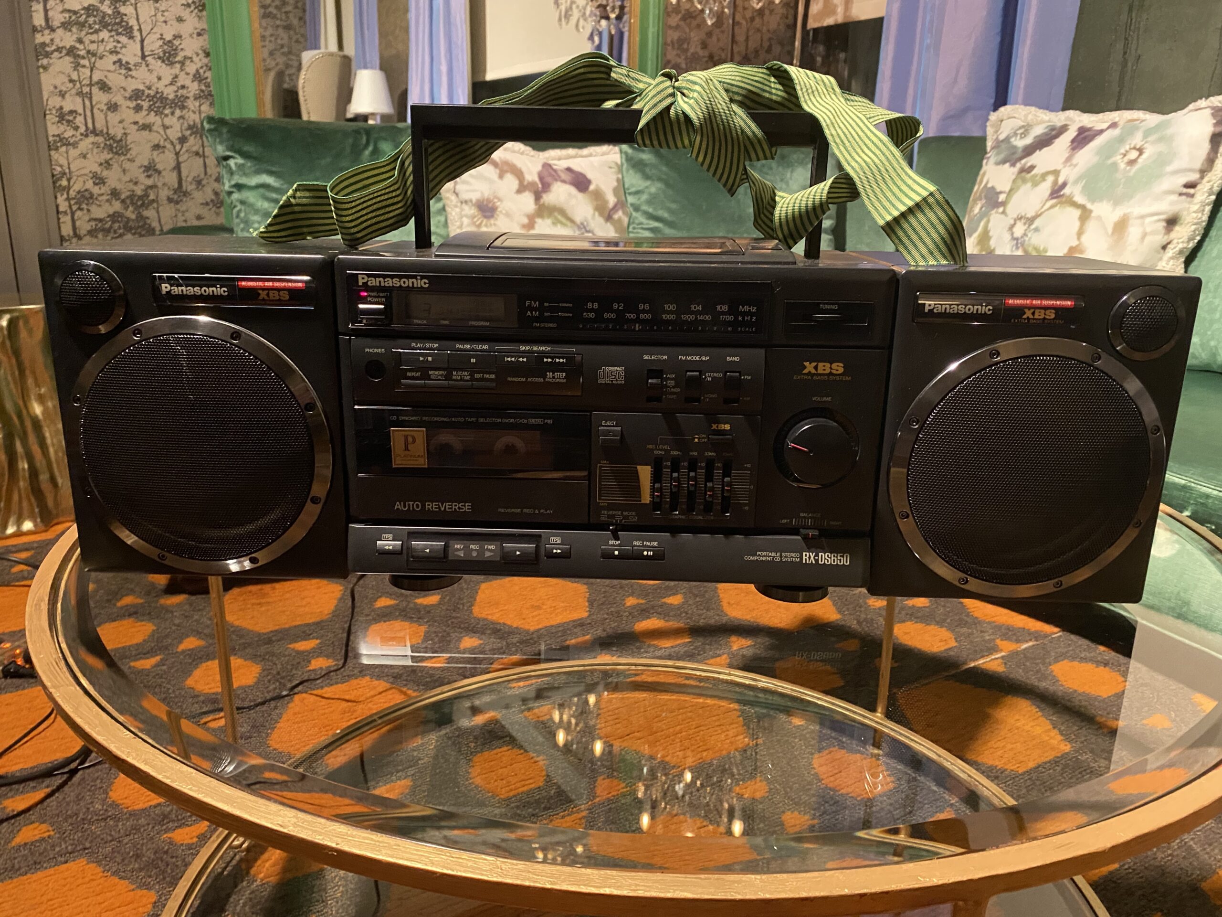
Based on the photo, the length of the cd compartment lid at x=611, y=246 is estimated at 21 cm.
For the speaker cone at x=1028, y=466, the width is 15 cm.
